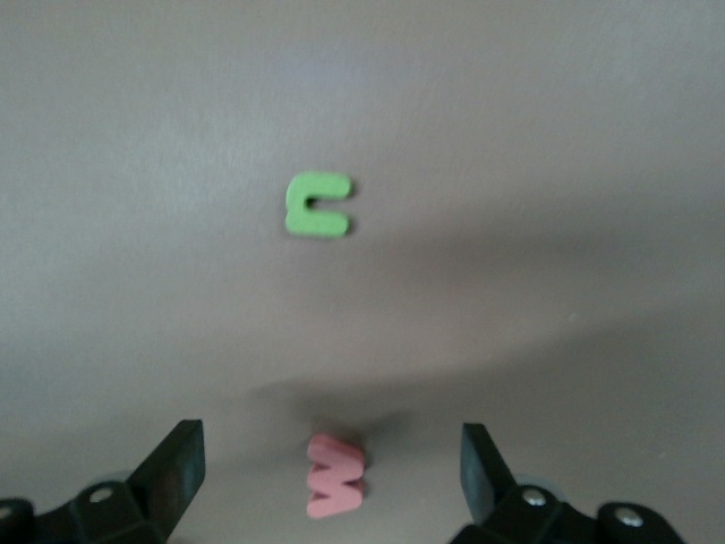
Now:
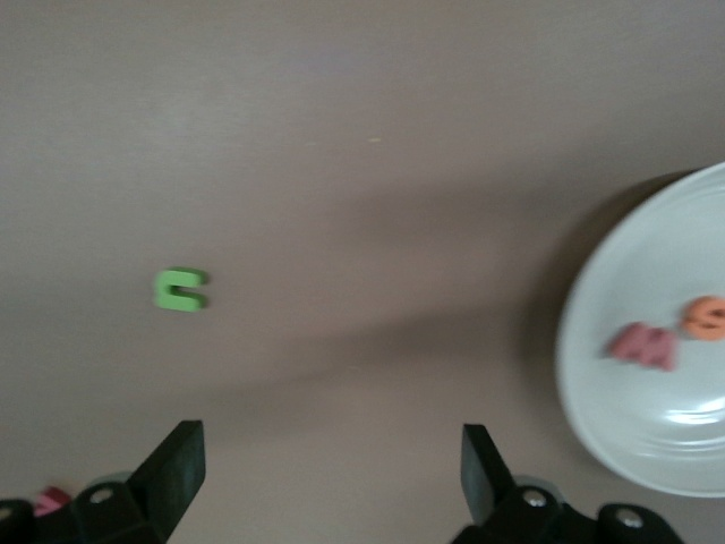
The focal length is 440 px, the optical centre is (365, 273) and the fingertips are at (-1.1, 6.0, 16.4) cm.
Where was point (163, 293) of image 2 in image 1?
[299, 210]
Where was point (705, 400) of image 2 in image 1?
out of view
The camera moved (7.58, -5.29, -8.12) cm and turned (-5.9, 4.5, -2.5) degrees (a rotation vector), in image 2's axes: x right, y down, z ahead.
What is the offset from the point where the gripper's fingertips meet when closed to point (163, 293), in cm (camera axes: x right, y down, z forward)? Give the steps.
In image 1: (299, 210)
Lens distortion: small
Without the rotation = (299, 210) rotated by (5.9, -4.5, 2.5) degrees = (265, 158)
Shift in y = 158 − 293 = -135 px
Pixels from centre = 158 − 273 = -115 px
Depth = (focal length × move down − pixels from centre × move ahead) / shift = (440 × (-5.29) − (-115) × (-8.12)) / (-135) = (-2327.6 − 933.8) / (-135) = -3261.4 / (-135) = 24.2 cm
Right of the camera = (x − centre x) × depth / focal length = (163 − 365) × 24.2 / 440 = -11.1 cm
Down from the camera = (y − centre y) × depth / focal length = (293 − 273) × 24.2 / 440 = 1.1 cm
From the fingertips = (right, down, depth) − fingertips = (-11.1, 1.1, 24.2) − (-1.1, 6.0, 16.4) = (-10.0, -4.9, 7.8) cm
Is that point where the fingertips would close? no
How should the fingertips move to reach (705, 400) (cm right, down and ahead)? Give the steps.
In image 1: out of view, so can't triangulate
Depth by eye ≈ 26.4 cm
Right of the camera ≈ 20.7 cm
Down from the camera ≈ 7.7 cm
From the fingertips = (right, down, depth) − fingertips = (20.7, 7.7, 26.4) − (-1.1, 6.0, 16.4) = (21.8, 1.7, 10.0) cm
Is that point where the fingertips would close? no
